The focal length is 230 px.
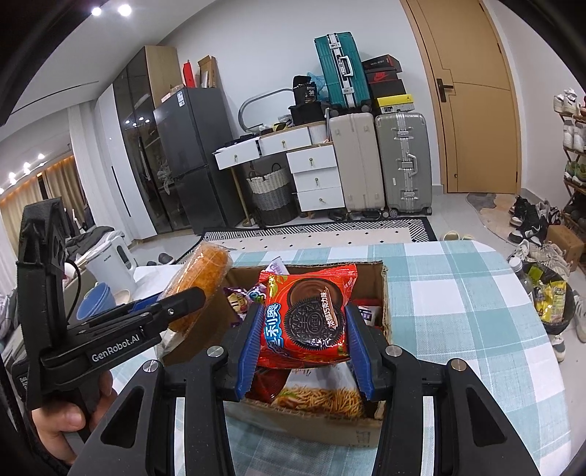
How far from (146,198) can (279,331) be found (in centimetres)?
395.5

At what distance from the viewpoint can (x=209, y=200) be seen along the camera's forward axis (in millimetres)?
2399

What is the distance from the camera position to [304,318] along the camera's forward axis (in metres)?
0.11

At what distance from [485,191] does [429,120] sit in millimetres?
1131

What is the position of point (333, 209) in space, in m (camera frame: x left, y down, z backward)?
(-0.301, -0.432, -2.185)

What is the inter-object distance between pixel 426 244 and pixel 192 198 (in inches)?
105.53

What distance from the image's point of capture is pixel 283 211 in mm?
2343

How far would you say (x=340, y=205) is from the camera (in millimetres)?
2116

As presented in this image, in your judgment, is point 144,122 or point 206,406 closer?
point 206,406

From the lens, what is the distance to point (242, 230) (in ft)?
8.09

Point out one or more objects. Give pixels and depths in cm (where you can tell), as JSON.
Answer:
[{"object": "cardboard box", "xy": [385, 289]}, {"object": "checked tabletop", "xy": [458, 293], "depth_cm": 30.6}, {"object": "red Oreo pack", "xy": [306, 315], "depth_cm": 11.1}]

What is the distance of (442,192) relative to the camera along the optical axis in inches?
86.63

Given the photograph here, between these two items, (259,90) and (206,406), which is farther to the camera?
(259,90)

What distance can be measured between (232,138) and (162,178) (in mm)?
1240

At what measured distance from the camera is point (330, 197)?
82.32 inches

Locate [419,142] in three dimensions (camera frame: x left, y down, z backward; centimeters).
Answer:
(-101.1, -96.4, -160.6)

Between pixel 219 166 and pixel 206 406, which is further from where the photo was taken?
pixel 219 166

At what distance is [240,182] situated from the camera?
250.2 cm
